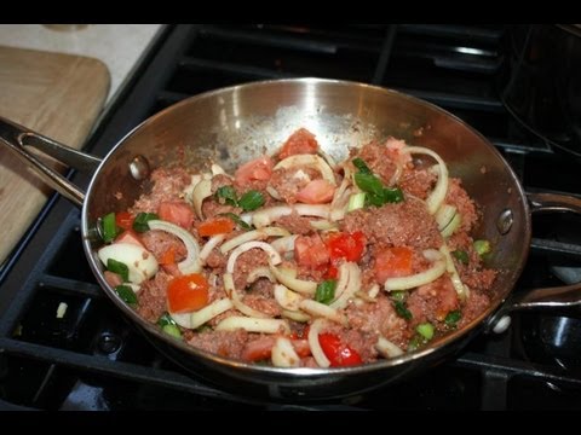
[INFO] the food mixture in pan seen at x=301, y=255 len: 0.24 m
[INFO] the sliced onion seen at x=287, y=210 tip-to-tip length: 0.05 m
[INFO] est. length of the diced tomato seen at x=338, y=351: 0.03 m
